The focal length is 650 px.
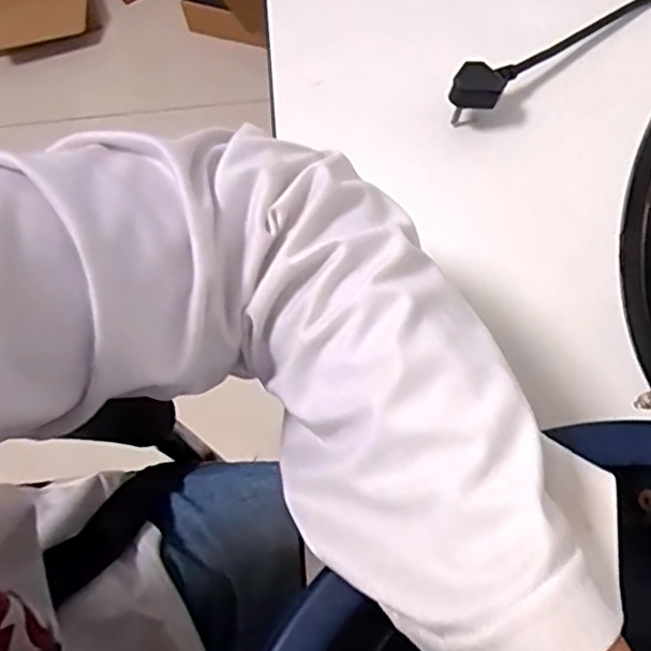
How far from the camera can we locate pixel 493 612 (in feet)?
0.534

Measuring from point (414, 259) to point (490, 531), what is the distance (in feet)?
0.301

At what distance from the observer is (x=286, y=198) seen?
0.222 meters

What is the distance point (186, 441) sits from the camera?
1.950 ft

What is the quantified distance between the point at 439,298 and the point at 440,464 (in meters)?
0.058

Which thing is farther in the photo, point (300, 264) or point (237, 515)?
point (237, 515)

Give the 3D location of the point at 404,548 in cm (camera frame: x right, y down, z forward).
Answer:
(2.3, 6.1, 18.5)

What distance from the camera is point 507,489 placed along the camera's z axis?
176mm

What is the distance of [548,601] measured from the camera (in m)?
0.159

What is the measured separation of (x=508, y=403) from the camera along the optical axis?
19.5 centimetres

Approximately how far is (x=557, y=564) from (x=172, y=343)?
12.6 centimetres

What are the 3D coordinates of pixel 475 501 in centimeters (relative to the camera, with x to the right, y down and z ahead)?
(4.1, 4.7, 17.6)

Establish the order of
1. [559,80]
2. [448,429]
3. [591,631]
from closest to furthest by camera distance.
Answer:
[591,631] < [448,429] < [559,80]

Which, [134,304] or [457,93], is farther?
[457,93]

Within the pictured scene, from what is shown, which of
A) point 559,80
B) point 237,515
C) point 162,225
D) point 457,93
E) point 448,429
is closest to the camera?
point 448,429

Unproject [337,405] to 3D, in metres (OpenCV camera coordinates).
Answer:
(0.004, 0.024, 0.206)

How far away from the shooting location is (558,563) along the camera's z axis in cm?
16.5

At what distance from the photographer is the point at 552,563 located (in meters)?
0.164

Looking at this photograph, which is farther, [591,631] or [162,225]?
[162,225]

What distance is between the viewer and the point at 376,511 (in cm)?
19.4

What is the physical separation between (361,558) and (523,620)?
5.1cm

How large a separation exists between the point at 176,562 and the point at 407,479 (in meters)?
0.347
